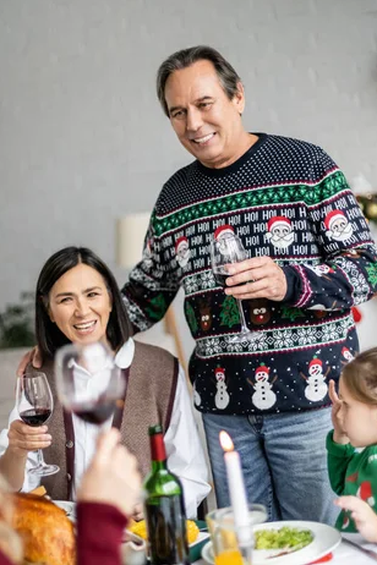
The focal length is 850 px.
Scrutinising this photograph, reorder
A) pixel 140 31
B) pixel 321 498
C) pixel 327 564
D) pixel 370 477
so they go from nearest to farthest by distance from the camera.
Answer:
pixel 327 564, pixel 370 477, pixel 321 498, pixel 140 31

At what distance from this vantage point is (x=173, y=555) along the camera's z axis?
1483mm

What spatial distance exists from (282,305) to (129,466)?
1107 millimetres

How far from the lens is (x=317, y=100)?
5.04 m

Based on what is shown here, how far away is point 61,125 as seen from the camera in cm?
590

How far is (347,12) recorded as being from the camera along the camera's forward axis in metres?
4.94

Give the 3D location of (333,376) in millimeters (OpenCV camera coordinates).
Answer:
(361, 233, 2113)

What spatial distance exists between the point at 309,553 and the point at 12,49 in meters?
5.31

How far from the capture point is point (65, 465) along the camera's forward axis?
2249 millimetres

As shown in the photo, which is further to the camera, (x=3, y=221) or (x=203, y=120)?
(x=3, y=221)

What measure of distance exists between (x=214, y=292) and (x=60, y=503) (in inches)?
25.0

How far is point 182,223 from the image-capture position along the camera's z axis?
2.27 metres

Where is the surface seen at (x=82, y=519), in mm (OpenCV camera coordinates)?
(-122, 272, 977)

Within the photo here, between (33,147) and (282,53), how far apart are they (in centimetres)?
192

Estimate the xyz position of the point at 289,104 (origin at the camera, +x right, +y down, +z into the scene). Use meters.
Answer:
(0.60, -1.06, 5.11)

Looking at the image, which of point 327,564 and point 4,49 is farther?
point 4,49

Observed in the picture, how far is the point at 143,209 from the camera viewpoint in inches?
224

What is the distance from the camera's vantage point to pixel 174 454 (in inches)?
89.4

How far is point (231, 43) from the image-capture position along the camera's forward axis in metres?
5.29

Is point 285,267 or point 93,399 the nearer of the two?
point 93,399

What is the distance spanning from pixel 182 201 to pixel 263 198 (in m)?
0.24

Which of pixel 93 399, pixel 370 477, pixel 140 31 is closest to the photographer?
pixel 93 399

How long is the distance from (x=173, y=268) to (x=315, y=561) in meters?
1.09
